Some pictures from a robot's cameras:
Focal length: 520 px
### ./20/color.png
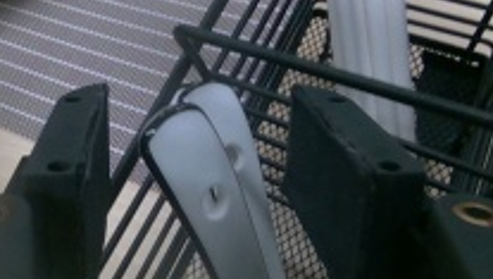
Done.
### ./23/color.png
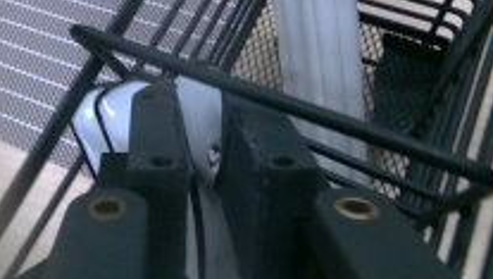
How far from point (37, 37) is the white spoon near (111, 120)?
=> Approximately 19.5 centimetres
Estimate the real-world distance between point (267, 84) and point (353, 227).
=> Approximately 18.9 centimetres
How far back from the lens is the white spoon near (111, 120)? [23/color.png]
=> Approximately 9.8 centimetres
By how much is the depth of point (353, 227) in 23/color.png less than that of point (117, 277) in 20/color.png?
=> 16.0 centimetres
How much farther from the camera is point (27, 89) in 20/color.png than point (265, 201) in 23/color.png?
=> 20.1 centimetres
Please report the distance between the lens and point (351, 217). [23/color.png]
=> Approximately 7.2 centimetres
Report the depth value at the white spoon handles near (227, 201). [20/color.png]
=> Approximately 10.9 centimetres
